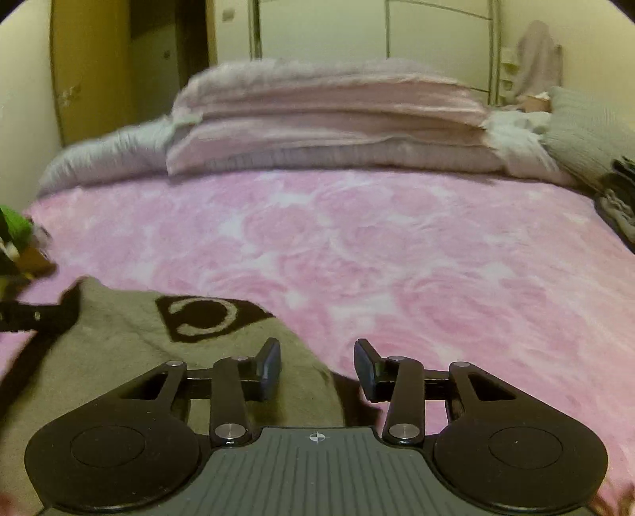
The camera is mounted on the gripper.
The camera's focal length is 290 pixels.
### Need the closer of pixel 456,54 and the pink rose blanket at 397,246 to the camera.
That's the pink rose blanket at 397,246.

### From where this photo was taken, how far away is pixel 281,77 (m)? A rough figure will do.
About 0.53 m from the camera.

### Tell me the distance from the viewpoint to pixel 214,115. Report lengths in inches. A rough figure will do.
Roughly 23 in.

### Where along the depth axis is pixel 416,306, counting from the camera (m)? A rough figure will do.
Its depth is about 0.25 m.

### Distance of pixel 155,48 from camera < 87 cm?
No.

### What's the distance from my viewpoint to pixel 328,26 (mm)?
Somewhere near 1525 mm.

